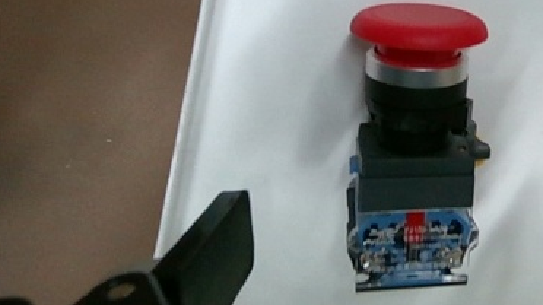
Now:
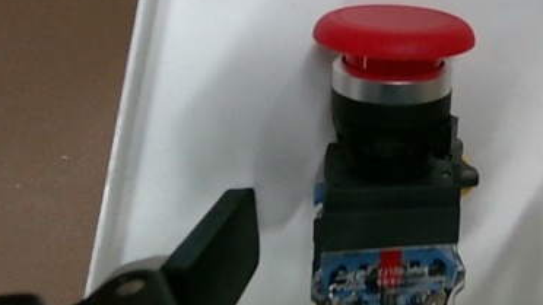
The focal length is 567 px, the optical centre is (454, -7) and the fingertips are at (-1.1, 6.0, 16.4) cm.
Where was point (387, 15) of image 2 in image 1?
[412, 12]
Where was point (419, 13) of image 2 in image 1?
[439, 11]
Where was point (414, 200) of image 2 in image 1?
[435, 169]
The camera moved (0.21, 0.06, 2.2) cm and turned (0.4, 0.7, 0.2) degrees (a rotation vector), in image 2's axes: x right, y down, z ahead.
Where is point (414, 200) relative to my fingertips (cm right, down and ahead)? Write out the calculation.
In image 1: (435, 169)
Lens distortion: small
Corrected for the turn = (435, 169) rotated by (-0.4, -0.7, -0.2) degrees = (429, 174)
Shift in y = 174 - 200 = -26 px
Pixels from centre = 174 - (-7) = 181 px
Depth = (focal length * move down - pixels from centre * move ahead) / shift = (567 * 0.06 - 181 * 2.2) / (-26) = (34.02 - 398.2) / (-26) = -364.18 / (-26) = 14.0 cm
Right of the camera = (x - centre x) * depth / focal length = (414 - 454) * 14.0 / 567 = -1.0 cm
Down from the camera = (y - centre y) * depth / focal length = (200 - (-7)) * 14.0 / 567 = 5.1 cm
From the fingertips = (right, down, depth) - fingertips = (-1.0, 5.1, 14.0) - (-1.1, 6.0, 16.4) = (0.1, -0.9, -2.4) cm
Between the fingers? maybe
